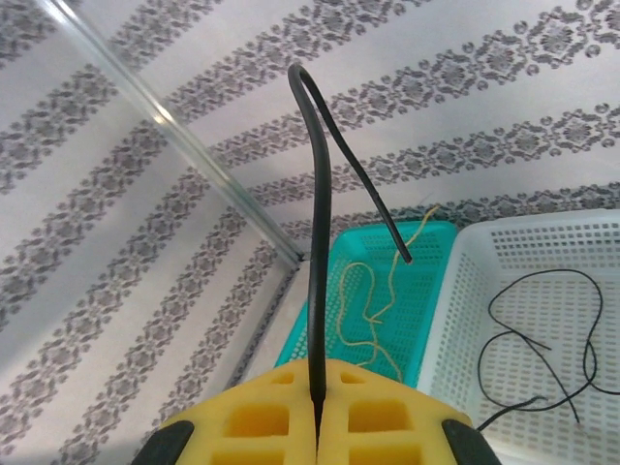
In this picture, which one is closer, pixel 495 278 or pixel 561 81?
pixel 561 81

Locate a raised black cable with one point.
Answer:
(316, 223)

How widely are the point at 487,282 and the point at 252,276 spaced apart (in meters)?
0.568

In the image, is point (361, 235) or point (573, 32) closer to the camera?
point (573, 32)

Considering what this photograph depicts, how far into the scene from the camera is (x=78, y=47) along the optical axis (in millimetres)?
706

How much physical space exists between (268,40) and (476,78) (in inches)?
12.19

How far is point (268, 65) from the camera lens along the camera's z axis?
0.620 metres

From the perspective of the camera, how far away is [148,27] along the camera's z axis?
2.151ft

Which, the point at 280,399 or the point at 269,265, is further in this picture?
the point at 269,265

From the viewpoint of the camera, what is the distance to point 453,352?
0.548m

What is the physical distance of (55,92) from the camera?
26.60 inches

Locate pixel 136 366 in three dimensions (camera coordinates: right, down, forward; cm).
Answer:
(-35.0, 26.1, 76.0)

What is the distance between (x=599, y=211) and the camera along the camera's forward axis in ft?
1.681

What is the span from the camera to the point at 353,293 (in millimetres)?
803

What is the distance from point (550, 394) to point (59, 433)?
30.84 inches

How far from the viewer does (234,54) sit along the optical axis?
0.629 m

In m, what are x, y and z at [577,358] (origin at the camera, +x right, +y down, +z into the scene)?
(0.357, 0.163, 0.503)

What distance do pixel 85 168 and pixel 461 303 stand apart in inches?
27.70
